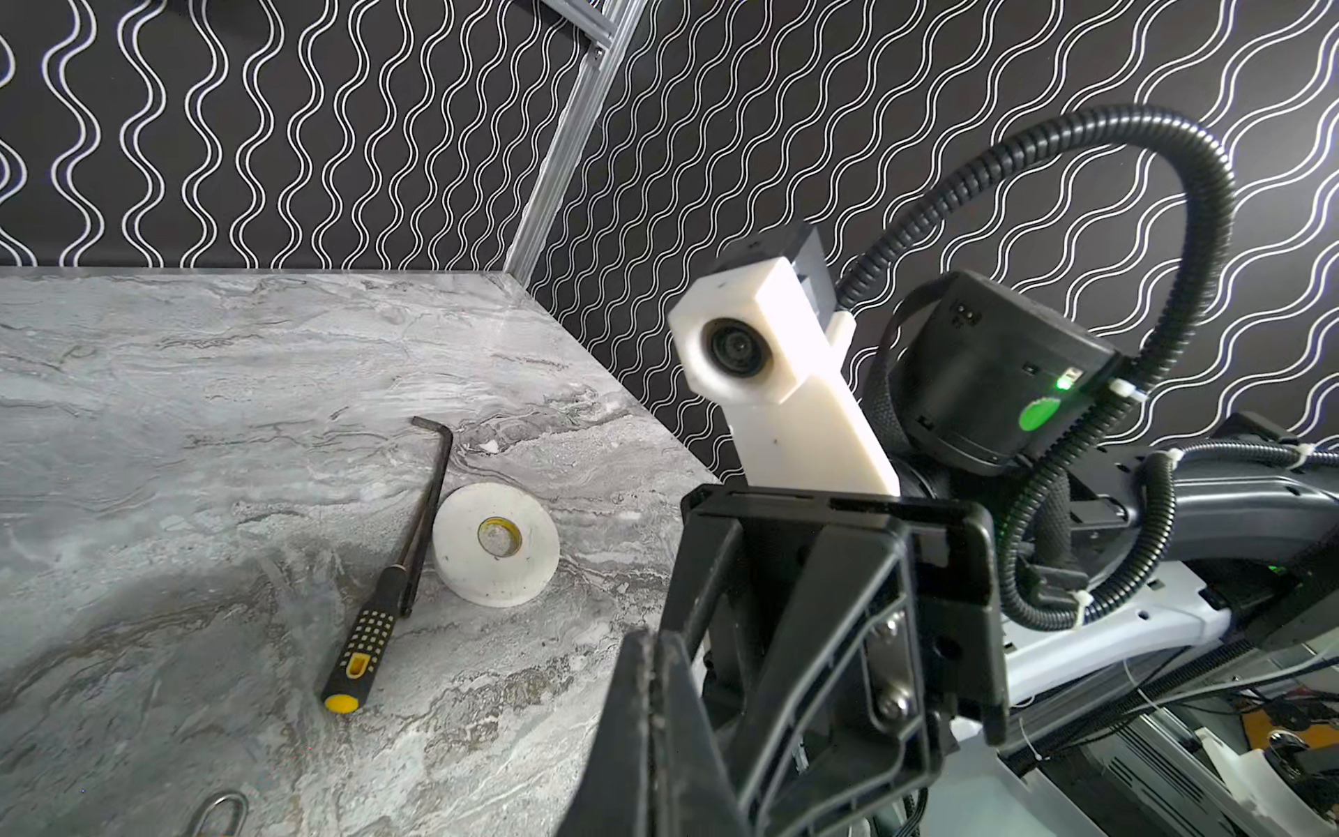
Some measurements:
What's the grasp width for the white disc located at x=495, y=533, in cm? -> That'd be about 11.4 centimeters.
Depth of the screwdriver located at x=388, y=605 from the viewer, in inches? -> The screwdriver located at x=388, y=605 sits about 13.1 inches away.
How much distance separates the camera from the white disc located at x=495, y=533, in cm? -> It's about 44.6 centimeters away.
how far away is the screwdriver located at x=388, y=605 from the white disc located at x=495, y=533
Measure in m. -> They're about 0.121 meters apart.
